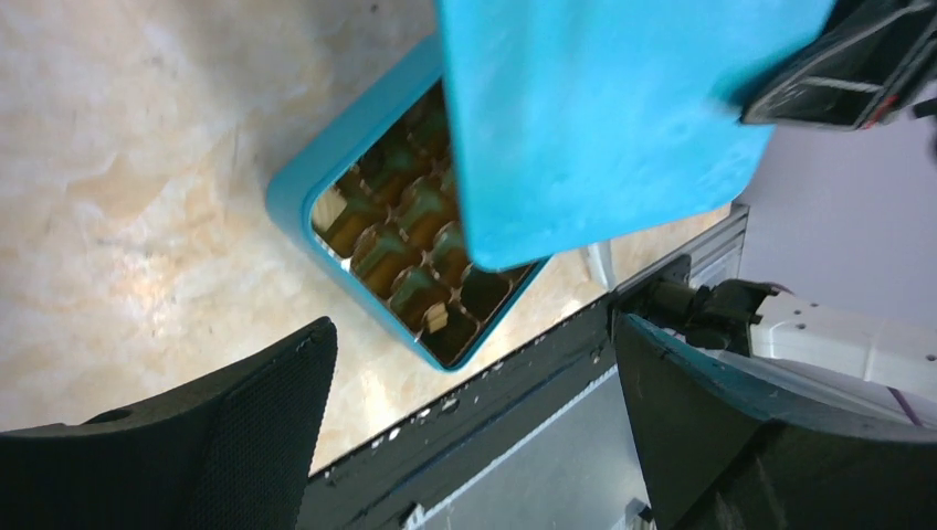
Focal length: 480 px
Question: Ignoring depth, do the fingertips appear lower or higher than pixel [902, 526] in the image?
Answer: Higher

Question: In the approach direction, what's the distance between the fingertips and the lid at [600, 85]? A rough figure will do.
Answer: Approx. 0.12 metres

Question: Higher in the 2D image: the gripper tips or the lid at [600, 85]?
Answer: The lid at [600, 85]

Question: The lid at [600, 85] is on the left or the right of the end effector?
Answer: Right

